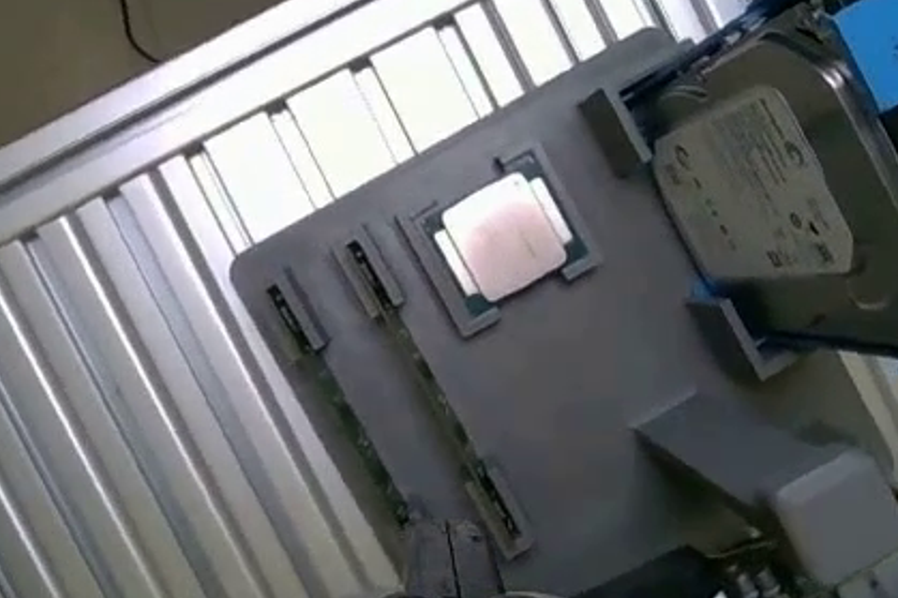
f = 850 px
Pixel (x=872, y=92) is 163 millimeters above the table.
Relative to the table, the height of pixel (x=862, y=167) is 147 millimeters.
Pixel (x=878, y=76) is 162 millimeters above the table.
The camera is 359 millimeters above the table.
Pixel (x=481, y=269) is 21 millimeters above the table.
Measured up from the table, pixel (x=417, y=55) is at 0 millimeters.
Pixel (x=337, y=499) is 0 millimeters above the table.
